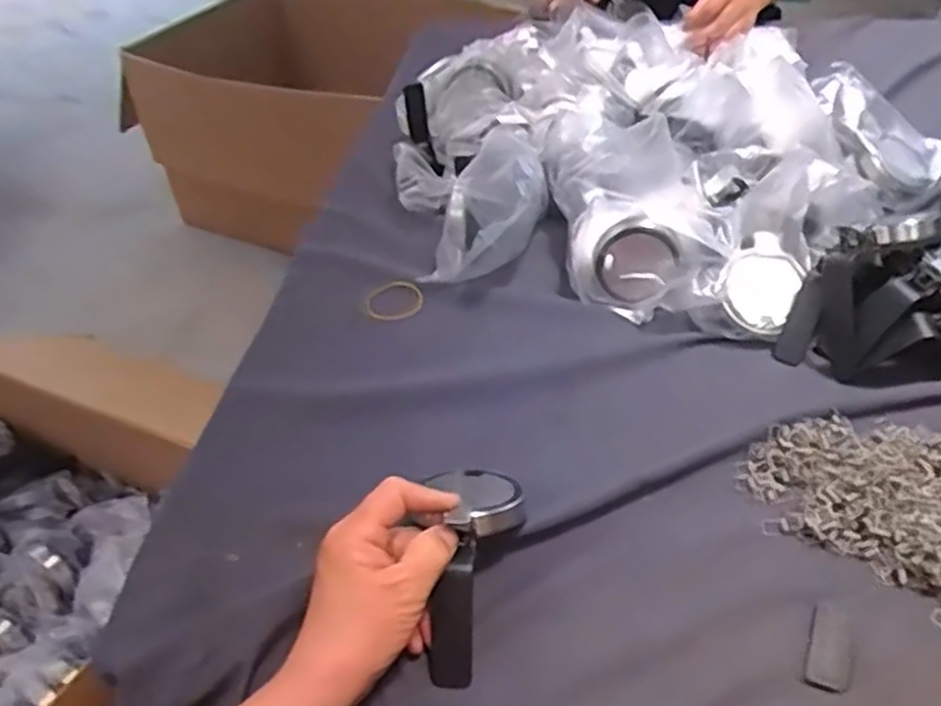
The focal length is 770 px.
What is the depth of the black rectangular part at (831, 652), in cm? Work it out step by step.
Edges: (835, 606), (824, 690)
Physical size ≈ 4.7 cm
Size in pixels = √((835 − 824)² + (690 − 606)²) = 85 px
Depth = focal length × physical size ÷ size in pixels = 770 × 4.7 ÷ 85 = 42.6 cm
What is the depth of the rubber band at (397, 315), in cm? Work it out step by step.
Edges: (363, 311), (421, 292)
Physical size ≈ 5.3 cm
Size in pixels = √((421 − 363)² + (311 − 292)²) = 61 px
Depth = focal length × physical size ÷ size in pixels = 770 × 5.3 ÷ 61 = 66.9 cm
